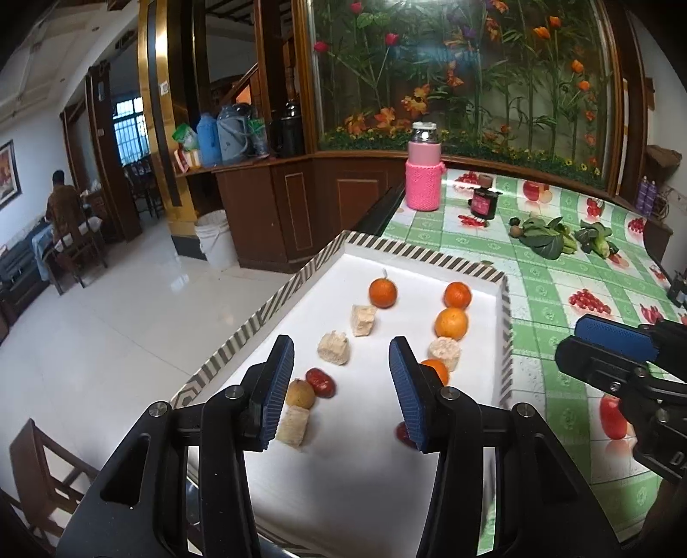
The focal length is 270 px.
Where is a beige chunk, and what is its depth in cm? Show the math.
Position in the image: (334, 348)
Edge pixels: (318, 344), (351, 350)
Size in pixels = sqrt((351 - 318)^2 + (350 - 344)^2) = 34 px
Real size ≈ 2.9 cm
Depth = focal length * real size / size in pixels = 270 * 2.9 / 34 = 23.0 cm
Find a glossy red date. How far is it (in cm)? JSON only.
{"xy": [320, 382], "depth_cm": 19.5}
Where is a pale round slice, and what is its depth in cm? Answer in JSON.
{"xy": [445, 353], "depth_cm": 21.0}
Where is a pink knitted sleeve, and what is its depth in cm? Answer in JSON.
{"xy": [424, 180], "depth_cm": 48.8}
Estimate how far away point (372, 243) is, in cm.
34.5
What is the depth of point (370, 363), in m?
0.23
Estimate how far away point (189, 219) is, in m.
1.80
